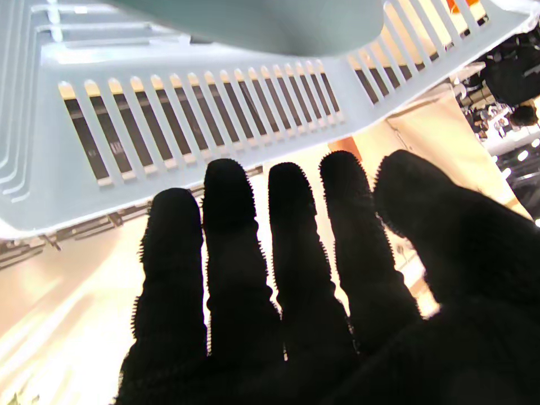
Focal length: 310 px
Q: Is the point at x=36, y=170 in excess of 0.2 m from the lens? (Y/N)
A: Y
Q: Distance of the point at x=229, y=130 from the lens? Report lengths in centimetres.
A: 39.1
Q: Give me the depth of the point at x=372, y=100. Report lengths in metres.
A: 0.486
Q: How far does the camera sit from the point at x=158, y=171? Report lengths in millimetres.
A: 338
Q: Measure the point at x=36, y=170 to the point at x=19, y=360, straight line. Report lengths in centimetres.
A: 26.3
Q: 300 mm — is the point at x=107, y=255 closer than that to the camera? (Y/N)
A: N
